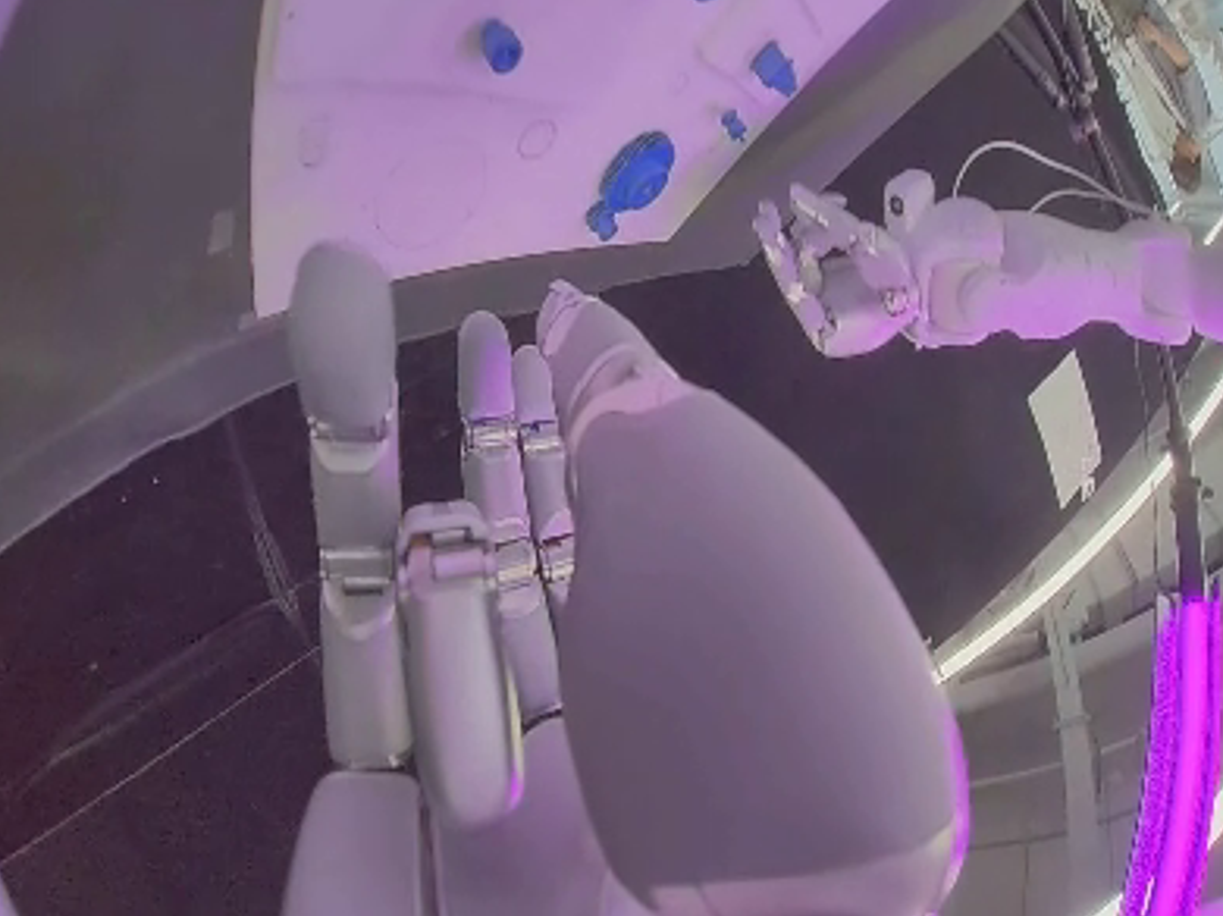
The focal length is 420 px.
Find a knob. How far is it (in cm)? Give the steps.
Location: (635, 177)
Edge pixels: (588, 225), (670, 143)
Apparent size = sqrt((670 - 588)^2 + (225 - 143)^2) = 116 px
True size: about 7.8 cm
Depth = focal length * true size / apparent size = 420 * 7.8 / 116 = 28.2 cm
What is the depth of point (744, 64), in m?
0.241
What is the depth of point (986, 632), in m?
1.774
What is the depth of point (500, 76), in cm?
15.7
